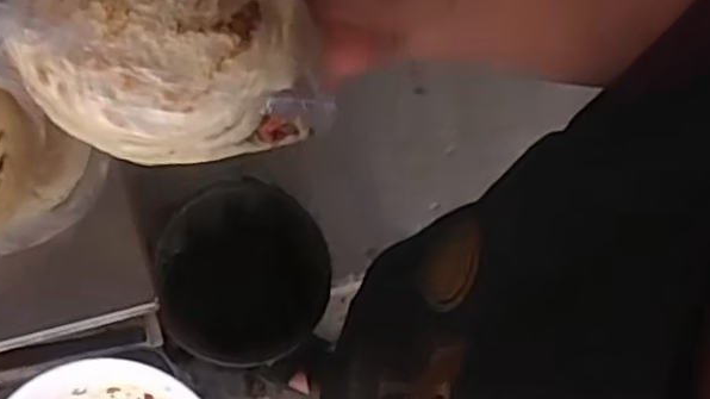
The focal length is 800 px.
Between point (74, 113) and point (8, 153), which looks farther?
point (8, 153)

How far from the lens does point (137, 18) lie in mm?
322

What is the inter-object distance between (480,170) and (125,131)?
1199 millimetres

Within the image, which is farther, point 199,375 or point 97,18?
point 199,375

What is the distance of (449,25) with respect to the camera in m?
0.435

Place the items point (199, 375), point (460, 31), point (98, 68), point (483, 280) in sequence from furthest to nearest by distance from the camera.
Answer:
1. point (199, 375)
2. point (460, 31)
3. point (483, 280)
4. point (98, 68)

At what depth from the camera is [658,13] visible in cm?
46.3

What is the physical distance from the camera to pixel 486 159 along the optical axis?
1483 millimetres

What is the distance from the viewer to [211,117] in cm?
32.9

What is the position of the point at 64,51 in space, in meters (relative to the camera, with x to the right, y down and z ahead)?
(-0.121, -0.063, 0.321)

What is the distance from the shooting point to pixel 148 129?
12.83 inches

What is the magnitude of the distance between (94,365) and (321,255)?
0.496m

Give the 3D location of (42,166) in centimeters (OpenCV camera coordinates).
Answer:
(-18.9, -2.1, 46.0)

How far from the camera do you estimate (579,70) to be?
1.552 feet

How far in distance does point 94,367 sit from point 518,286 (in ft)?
1.385

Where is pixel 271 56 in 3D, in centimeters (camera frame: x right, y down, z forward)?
(-3.5, -5.9, 33.0)

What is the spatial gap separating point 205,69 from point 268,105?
1.28 inches

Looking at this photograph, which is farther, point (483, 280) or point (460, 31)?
point (460, 31)

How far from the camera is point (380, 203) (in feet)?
4.714

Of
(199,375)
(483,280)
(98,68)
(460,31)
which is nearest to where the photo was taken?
(98,68)

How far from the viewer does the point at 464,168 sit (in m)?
1.477

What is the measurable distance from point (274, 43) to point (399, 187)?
112.6 centimetres

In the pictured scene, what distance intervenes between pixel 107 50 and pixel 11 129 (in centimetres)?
14.4
